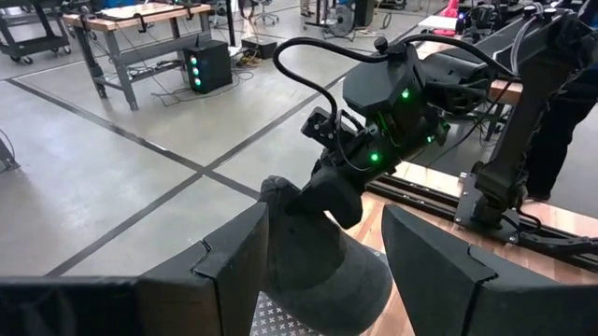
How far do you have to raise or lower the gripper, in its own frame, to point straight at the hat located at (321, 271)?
down: 19.8 cm
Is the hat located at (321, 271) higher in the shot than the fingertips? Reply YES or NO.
NO
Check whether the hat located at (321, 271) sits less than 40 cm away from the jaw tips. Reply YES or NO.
YES
